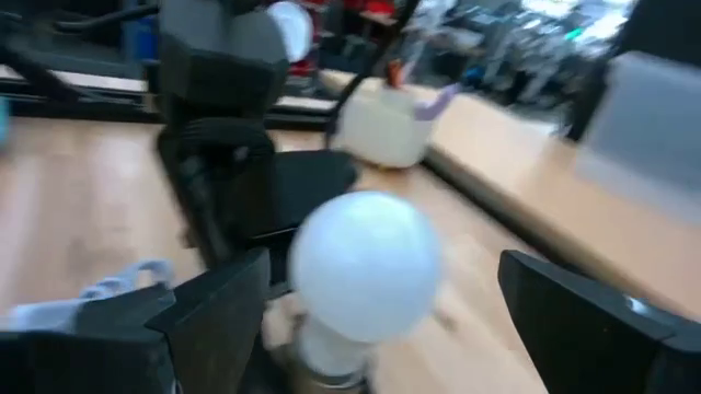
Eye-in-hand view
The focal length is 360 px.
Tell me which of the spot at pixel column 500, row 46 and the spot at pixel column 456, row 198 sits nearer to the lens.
spot at pixel column 456, row 198
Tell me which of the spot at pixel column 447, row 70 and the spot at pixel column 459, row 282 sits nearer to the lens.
spot at pixel column 459, row 282
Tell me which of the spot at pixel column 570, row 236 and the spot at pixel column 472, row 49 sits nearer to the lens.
spot at pixel column 570, row 236
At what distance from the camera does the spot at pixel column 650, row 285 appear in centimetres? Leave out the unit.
43
